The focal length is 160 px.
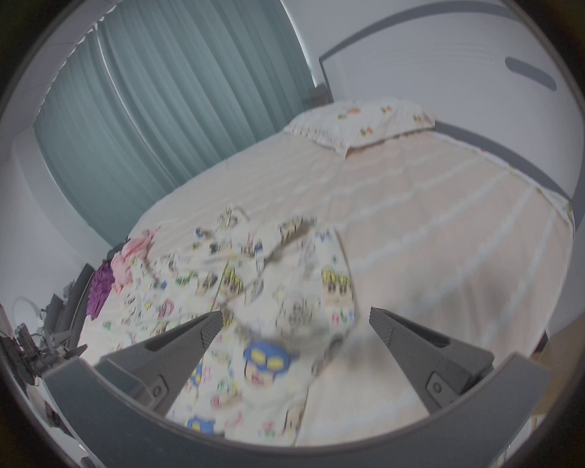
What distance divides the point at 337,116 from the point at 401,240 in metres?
0.446

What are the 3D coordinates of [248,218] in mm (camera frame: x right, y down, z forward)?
(-100, -36, 348)

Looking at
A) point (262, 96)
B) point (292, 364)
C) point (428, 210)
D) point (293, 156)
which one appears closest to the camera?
point (292, 364)

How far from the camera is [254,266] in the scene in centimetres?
22.5

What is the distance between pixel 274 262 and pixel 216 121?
5.021ft

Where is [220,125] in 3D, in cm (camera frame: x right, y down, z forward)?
(-64.1, -97.8, 116.4)

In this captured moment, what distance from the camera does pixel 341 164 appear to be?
0.369 meters

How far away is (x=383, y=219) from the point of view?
21.2 cm

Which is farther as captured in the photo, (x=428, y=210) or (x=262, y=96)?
(x=262, y=96)

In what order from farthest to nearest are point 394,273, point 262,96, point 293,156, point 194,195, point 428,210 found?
point 262,96, point 194,195, point 293,156, point 428,210, point 394,273

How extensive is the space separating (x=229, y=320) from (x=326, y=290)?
134 millimetres

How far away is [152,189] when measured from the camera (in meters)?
1.317

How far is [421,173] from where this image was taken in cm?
24.8

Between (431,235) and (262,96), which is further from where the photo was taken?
(262,96)

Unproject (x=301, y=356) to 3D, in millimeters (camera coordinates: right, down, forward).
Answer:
(8, 101, 111)

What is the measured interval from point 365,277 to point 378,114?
492mm

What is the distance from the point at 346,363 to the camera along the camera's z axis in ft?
0.383

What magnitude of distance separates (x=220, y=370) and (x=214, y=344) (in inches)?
1.34

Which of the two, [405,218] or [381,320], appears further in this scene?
[405,218]

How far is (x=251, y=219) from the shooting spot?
33.8 centimetres

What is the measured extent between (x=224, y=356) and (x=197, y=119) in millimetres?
1662

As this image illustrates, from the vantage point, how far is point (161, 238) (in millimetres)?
506

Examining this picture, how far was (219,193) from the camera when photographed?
1.800ft
